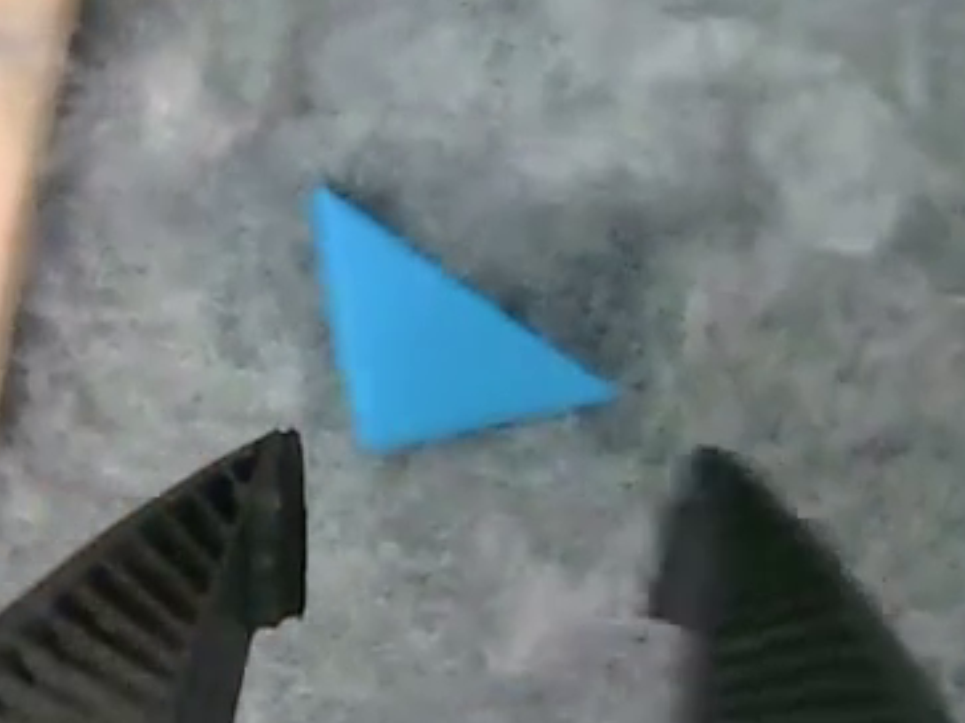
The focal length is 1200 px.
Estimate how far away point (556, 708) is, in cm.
16.8
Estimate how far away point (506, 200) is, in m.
0.16
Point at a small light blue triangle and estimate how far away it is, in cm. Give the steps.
Location: (426, 344)
Endpoints: (359, 442), (470, 286)
Apparent size = sqrt((470 - 359)^2 + (442 - 286)^2) = 191 px
Real size ≈ 2.4 cm
Depth = focal length * real size / apparent size = 1200 * 2.4 / 191 = 15.1 cm
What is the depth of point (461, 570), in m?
0.17
